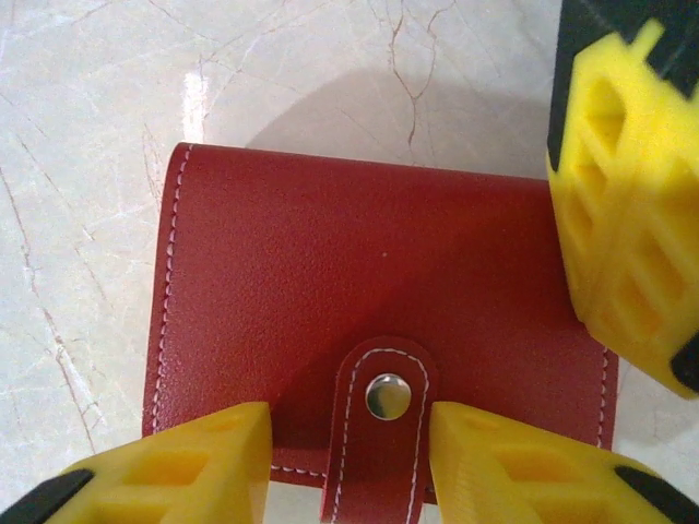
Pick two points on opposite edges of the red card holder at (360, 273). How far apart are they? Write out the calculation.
True span ≈ 10.1 cm
Edges: (150, 321), (616, 370)
Apparent span = √((616 − 150)² + (370 − 321)²) = 469 px
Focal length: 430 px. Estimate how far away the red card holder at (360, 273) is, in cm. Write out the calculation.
Distance from the camera = focal length × true span / apparent span = 430 × 10.1 / 469 = 9.3 cm
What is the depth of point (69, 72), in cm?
11.5
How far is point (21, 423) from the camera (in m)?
0.11
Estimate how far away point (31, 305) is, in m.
0.11
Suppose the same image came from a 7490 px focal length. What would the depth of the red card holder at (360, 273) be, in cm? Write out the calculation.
Distance from the camera = focal length × true span / apparent span = 7490 × 10.1 / 469 = 161.3 cm
